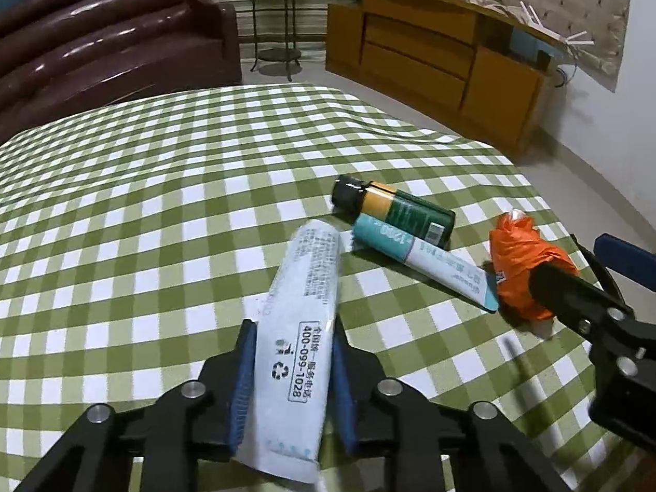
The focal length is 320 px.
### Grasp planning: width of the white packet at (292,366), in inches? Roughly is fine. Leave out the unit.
1

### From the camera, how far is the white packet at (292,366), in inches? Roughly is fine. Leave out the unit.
4

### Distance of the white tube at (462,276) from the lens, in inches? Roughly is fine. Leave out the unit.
6

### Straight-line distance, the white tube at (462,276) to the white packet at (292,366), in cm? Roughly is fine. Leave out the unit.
10

